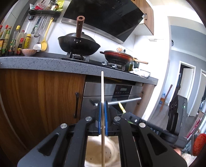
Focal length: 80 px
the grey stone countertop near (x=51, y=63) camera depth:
23.2 cm.
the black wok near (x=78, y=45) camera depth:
45.2 cm.
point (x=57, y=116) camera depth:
33.3 cm.
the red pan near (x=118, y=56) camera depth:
69.8 cm.
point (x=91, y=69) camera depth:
33.1 cm.
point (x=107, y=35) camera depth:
87.6 cm.
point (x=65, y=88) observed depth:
31.8 cm.
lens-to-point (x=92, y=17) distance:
63.2 cm.
